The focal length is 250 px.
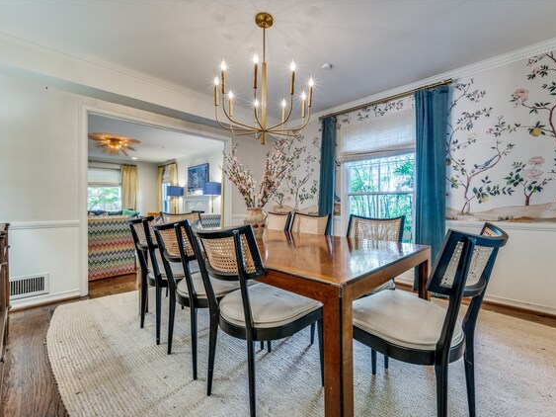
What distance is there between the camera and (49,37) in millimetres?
2471

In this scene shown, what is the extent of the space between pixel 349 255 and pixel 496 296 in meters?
2.30

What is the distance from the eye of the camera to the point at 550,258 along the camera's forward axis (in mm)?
2227

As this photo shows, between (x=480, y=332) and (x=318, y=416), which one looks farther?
(x=480, y=332)

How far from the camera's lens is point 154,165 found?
9742mm

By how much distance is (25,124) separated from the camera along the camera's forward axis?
2.72 metres

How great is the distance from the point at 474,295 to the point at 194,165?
7941mm

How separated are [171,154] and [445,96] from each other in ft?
24.7

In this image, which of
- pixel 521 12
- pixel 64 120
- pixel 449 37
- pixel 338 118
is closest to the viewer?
pixel 521 12

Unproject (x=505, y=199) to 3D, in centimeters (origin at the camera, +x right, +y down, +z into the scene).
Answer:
(234, -10, 247)

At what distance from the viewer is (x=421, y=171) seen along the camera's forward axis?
115 inches

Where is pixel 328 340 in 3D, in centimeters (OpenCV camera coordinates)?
(19, 50, 96)

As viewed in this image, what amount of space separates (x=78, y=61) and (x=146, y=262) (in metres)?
2.27

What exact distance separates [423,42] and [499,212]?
1867mm

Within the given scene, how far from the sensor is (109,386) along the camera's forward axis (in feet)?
4.87

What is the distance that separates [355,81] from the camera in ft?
10.2

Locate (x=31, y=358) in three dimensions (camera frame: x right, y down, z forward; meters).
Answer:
(-1.65, 1.00, 1.80)

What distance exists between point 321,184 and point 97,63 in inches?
123

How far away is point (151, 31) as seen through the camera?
90.6 inches

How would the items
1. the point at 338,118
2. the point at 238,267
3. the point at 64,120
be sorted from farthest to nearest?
the point at 338,118 → the point at 64,120 → the point at 238,267

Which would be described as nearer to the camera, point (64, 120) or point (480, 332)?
point (480, 332)

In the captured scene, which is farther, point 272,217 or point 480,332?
point 272,217

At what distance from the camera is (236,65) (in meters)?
2.80
